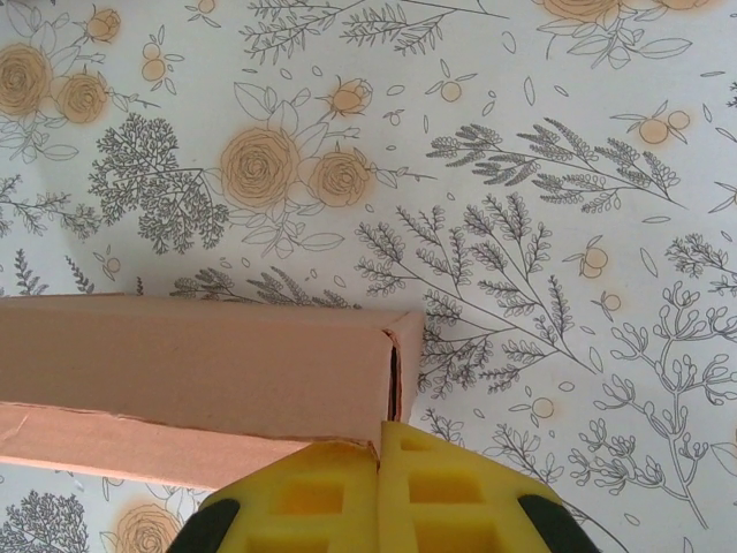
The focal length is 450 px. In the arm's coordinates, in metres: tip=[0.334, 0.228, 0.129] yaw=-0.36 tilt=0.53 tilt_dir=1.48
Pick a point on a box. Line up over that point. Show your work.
Box: at (173, 391)
Spot straight below the gripper: (410, 377)
Gap right in the image ≈ -0.048 m
Gap up in the image ≈ 0.011 m (measured parallel to the ground, though from here the point appears below the landing spot)
Image right, in the arm's axes = (cos(yaw), sin(yaw)) = (cos(-0.36), sin(-0.36)) = (0.936, -0.352)
Image up, in the arm's axes = (-sin(yaw), cos(yaw)) = (0.352, 0.936)
Move = gap right × image right + gap up × image up = -0.048 × (0.936, -0.352) + 0.011 × (0.352, 0.936) = (-0.041, 0.027) m
Target = tip + move = (0.334, 0.228) + (-0.041, 0.027) = (0.293, 0.255) m
Length of the move = √((-0.041)² + 0.027²) = 0.049 m
Already lined up (within 0.02 m)? 0.049 ≥ 0.02, so no
